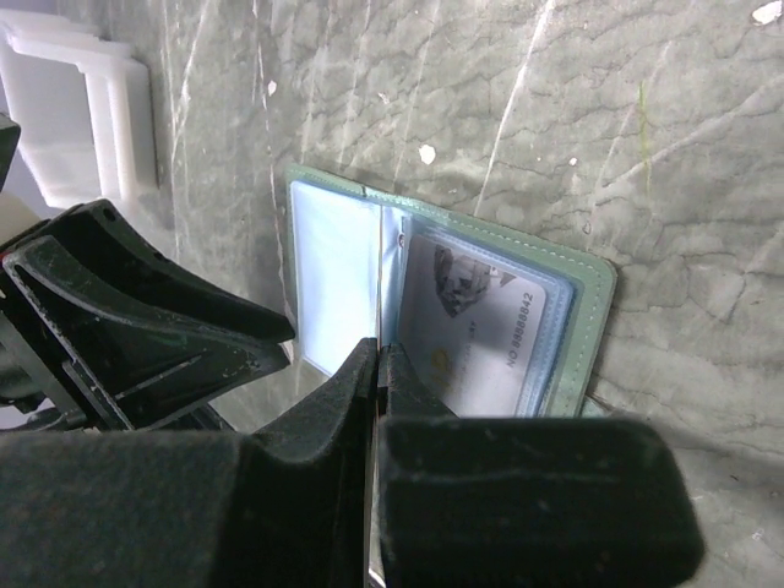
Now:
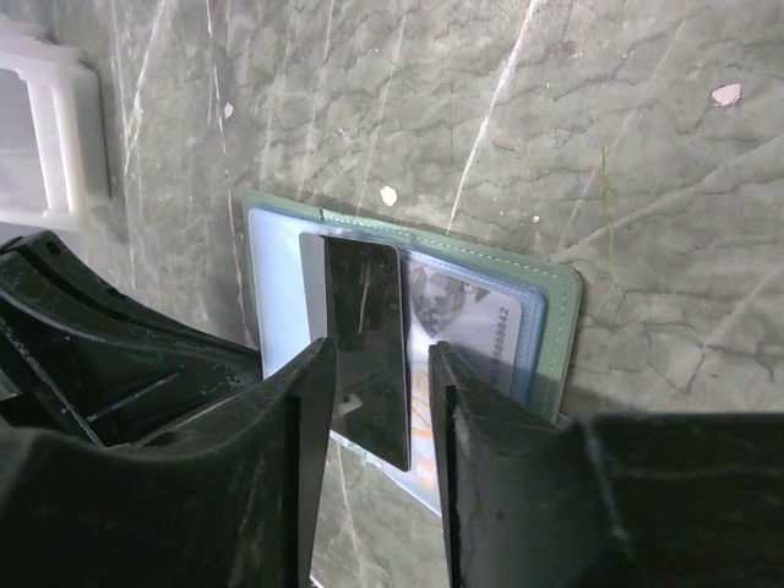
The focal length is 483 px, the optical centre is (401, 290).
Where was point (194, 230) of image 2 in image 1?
[237, 209]
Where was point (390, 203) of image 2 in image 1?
[428, 162]
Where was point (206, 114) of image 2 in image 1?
[250, 94]
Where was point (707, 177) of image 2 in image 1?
[747, 99]
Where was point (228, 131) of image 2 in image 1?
[271, 108]
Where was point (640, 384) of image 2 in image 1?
[679, 318]
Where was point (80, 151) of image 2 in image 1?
[131, 139]
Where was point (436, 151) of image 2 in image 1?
[474, 104]
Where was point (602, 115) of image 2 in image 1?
[639, 50]
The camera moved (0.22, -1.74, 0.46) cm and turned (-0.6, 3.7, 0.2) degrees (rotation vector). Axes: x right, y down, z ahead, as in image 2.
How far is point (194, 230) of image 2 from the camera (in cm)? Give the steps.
Match in image 1: (237, 209)
Lens distortion: small
Corrected for the turn = (237, 209) rotated by (0.6, -3.7, -0.2) degrees = (201, 202)
Shift in y = 202 - 230 = -28 px
Pixels from centre = 202 - 290 = -88 px
Depth = (focal length * move down - pixels from centre * move ahead) / shift = (483 * (-1.74) - (-88) * 0.46) / (-28) = (-840.42 - (-40.48)) / (-28) = -799.94 / (-28) = 28.6 cm
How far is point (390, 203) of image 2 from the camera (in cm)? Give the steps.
Match in image 1: (428, 162)
Lens distortion: small
Corrected for the turn = (428, 162) rotated by (0.6, -3.7, -0.2) degrees = (396, 157)
Shift in y = 157 - 203 = -46 px
Pixels from centre = 157 - 290 = -133 px
Depth = (focal length * move down - pixels from centre * move ahead) / shift = (483 * (-1.74) - (-133) * 0.46) / (-46) = (-840.42 - (-61.18)) / (-46) = -779.24 / (-46) = 16.9 cm
